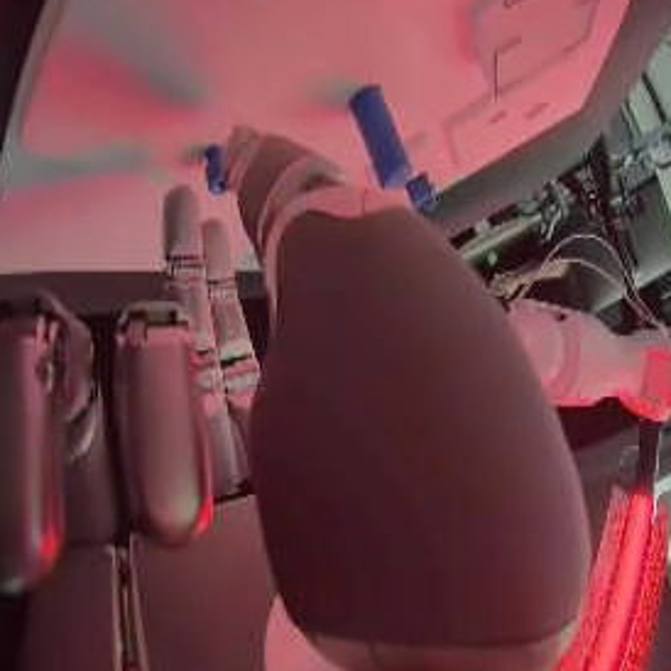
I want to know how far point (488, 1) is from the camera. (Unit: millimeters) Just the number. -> 113
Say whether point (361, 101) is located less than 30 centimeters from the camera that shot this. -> yes
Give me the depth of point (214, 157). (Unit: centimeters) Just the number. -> 11.9
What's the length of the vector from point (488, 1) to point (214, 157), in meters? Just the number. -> 0.139
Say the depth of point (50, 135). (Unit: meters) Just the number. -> 0.082
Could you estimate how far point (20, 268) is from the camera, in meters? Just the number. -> 0.135
